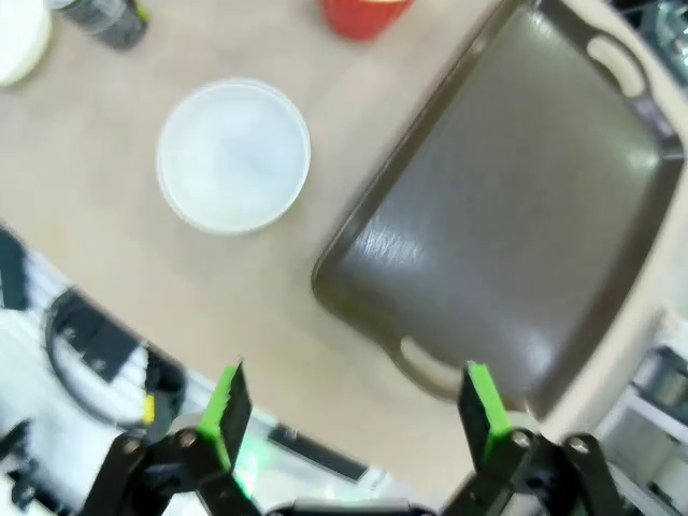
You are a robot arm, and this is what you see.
Question: Give me the range from the camera to point [233, 19].
Answer: approximately 290 mm

Question: What distance separates point [277, 19] from the camera?
Answer: approximately 293 mm

Question: Give the depth of point [586, 320] relative to the camera.
Answer: approximately 356 mm

Question: As seen in the photo, which lies farther from the camera: point [653, 282] or point [297, 66]?
Answer: point [653, 282]

Question: Estimate how far from the lens point [627, 239] is.
Answer: approximately 349 mm

